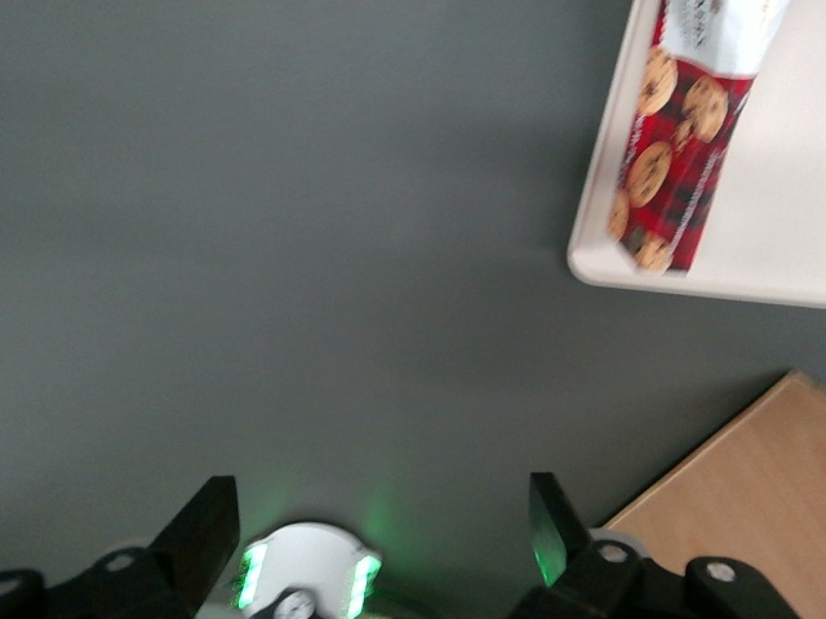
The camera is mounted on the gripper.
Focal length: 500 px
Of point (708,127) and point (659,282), point (708,127) is higher.
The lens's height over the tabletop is 44 centimetres.
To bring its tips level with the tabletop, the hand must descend 32 centimetres.
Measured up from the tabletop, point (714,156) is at 10 centimetres.
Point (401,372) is 0 centimetres above the tabletop.
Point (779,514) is 13 centimetres above the tabletop.
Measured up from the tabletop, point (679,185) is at 8 centimetres.
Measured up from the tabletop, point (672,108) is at 3 centimetres.
